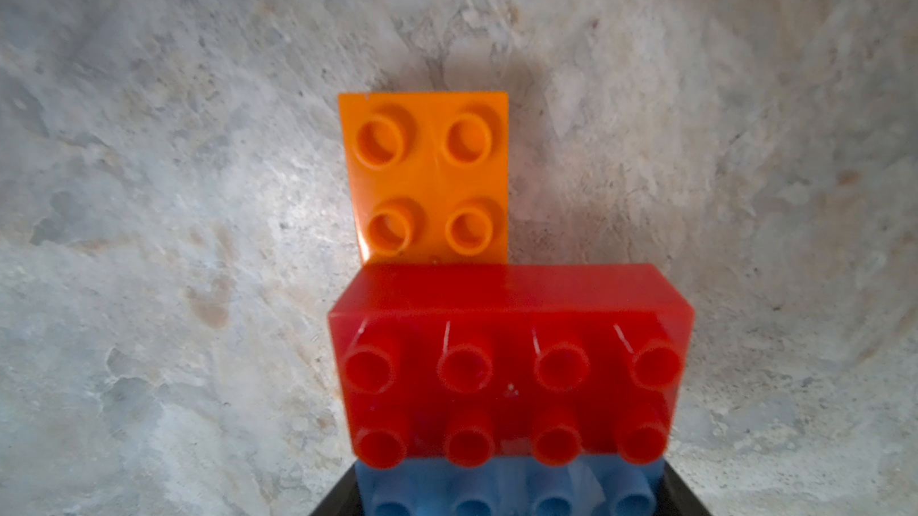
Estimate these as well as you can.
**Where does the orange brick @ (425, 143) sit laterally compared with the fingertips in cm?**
left by 1.5

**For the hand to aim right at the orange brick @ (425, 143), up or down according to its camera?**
up

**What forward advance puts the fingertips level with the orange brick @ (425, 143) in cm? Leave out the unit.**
0.7

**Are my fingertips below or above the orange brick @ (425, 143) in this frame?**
below

